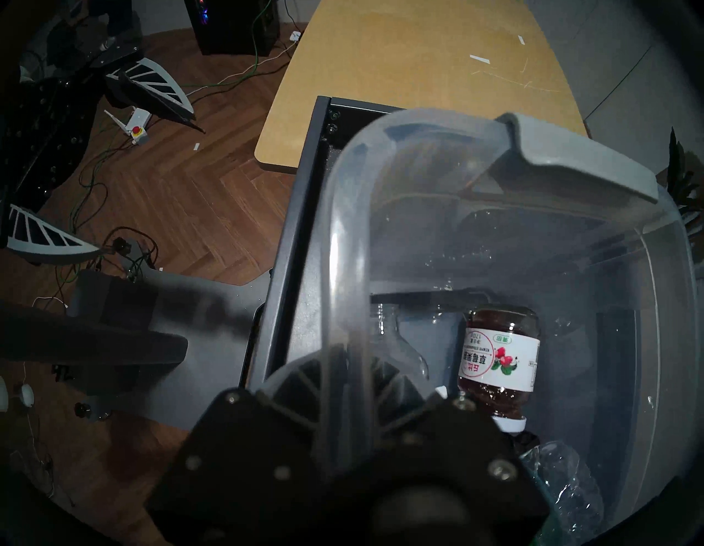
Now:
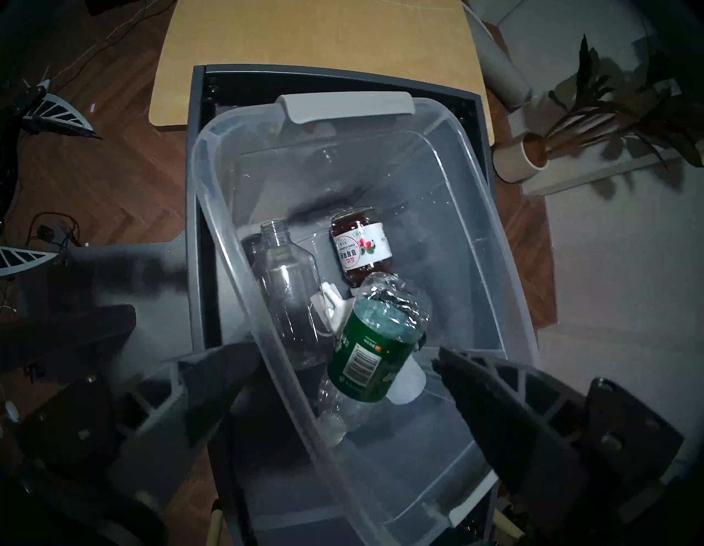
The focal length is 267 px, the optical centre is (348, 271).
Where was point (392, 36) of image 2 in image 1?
[505, 111]
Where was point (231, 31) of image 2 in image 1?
[347, 86]
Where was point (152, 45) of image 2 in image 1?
[261, 103]
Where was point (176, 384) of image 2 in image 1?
on the gripper
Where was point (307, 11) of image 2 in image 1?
[423, 78]
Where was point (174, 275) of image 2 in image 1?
[234, 321]
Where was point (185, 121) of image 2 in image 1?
[295, 161]
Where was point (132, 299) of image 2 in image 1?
[189, 333]
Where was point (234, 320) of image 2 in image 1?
hidden
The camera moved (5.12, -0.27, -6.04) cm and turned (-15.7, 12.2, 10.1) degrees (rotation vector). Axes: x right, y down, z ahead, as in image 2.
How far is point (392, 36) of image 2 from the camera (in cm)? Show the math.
Same point in image 1: (505, 111)
Lens distortion: too large to triangulate
Estimated depth: about 45.1 cm
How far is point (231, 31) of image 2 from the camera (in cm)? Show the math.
Same point in image 1: (347, 86)
Lens distortion: too large to triangulate
Estimated depth: about 37.0 cm
